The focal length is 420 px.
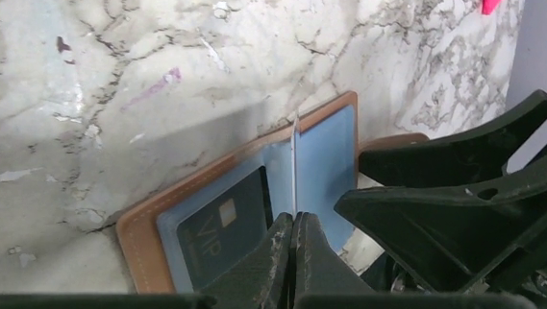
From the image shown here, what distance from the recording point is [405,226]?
0.699 ft

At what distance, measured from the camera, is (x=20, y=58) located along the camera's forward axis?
0.400ft

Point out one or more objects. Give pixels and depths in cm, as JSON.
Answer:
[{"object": "dark card", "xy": [224, 226], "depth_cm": 19.1}]

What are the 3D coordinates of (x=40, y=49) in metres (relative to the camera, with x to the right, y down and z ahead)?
(-0.065, -0.029, 0.125)

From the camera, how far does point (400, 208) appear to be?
0.21 meters

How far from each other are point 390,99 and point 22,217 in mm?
237

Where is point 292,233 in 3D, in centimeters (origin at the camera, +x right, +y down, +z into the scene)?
(0.6, 2.3, 11.8)

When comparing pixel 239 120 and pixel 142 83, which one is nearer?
pixel 142 83

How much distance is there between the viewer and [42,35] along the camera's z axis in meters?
0.12

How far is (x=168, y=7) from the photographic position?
15.1cm

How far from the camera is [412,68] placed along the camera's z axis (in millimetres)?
312

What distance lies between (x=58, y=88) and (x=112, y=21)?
2.7 centimetres

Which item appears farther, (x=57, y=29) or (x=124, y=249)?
(x=124, y=249)

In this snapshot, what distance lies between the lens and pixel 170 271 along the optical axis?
17.3 centimetres

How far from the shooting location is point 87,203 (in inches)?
5.77

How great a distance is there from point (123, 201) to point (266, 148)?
0.242 feet

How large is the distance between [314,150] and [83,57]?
13.0 cm

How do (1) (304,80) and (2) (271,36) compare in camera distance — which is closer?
(2) (271,36)
